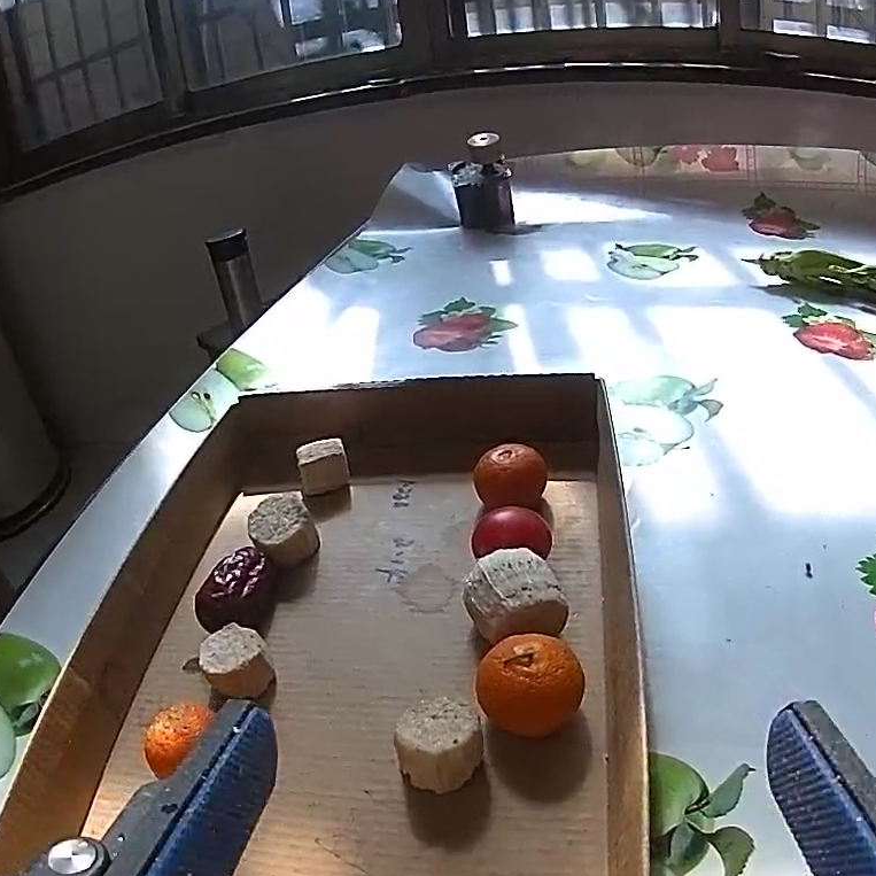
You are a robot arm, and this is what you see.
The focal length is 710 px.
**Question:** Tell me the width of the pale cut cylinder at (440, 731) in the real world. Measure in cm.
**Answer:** 2.7

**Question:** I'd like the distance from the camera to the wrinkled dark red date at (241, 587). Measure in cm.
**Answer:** 27.4

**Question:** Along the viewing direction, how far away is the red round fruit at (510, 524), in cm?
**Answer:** 28.3

